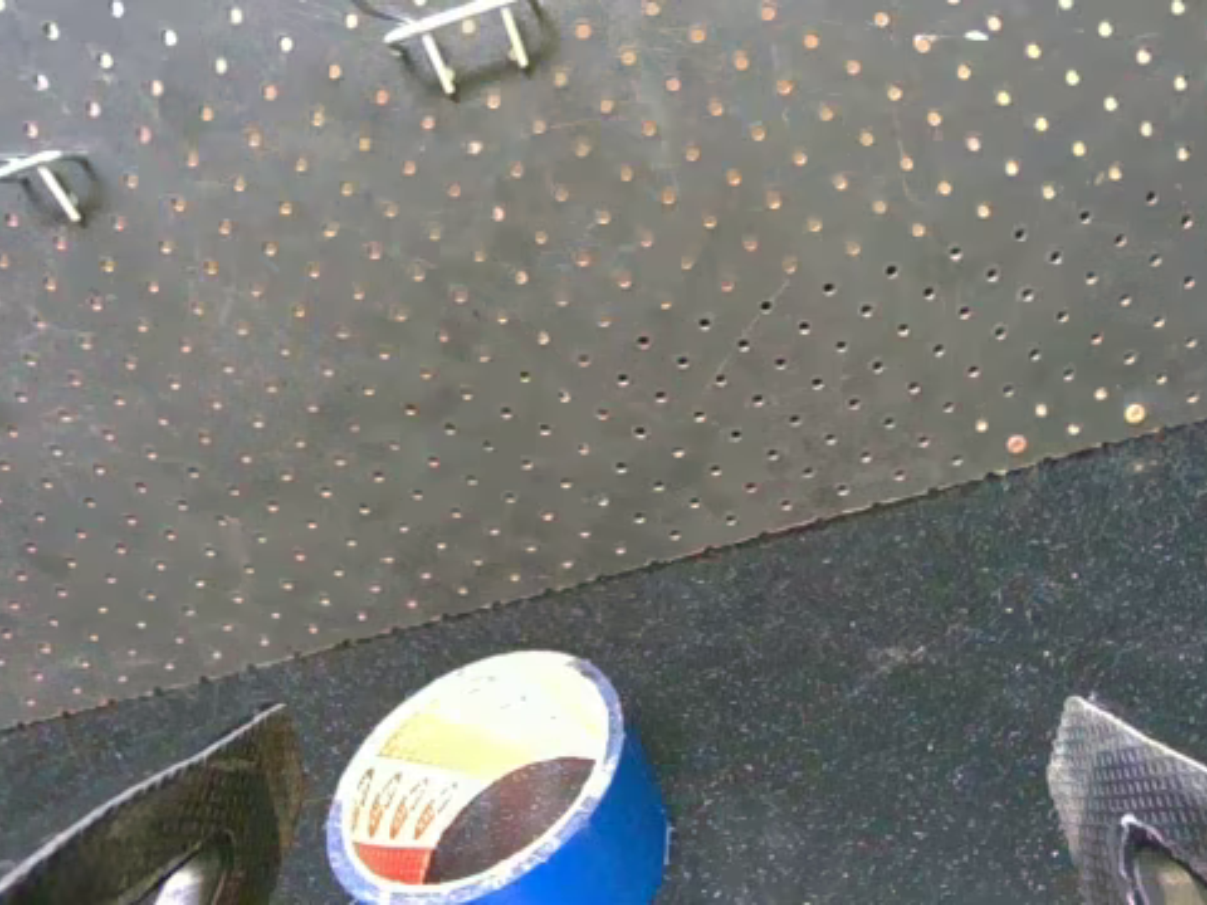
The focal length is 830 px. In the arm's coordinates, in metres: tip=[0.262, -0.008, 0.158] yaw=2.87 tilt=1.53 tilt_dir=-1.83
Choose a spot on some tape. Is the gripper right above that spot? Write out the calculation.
Tape: at (494, 805)
Going straight down, the gripper lands: below the picture
Error right in the picture ≈ -0.112 m
Error up in the picture ≈ 0.115 m
Picture right, in the arm's axes = (cos(yaw), sin(yaw)) = (cos(2.87), sin(2.87)) = (-0.963, 0.268)
Picture up, in the arm's axes = (-sin(yaw), cos(yaw)) = (-0.268, -0.963)
Move = error right × picture right + error up × picture up = -0.112 × (-0.963, 0.268) + 0.115 × (-0.268, -0.963) = (0.077, -0.141) m
Target = tip + move = (0.262, -0.008) + (0.077, -0.141) = (0.339, -0.149) m
Distance to move = √(0.077² + (-0.141)²) = 0.161 m
Lined up (within 0.02 m)? 0.161 ≥ 0.02, so no
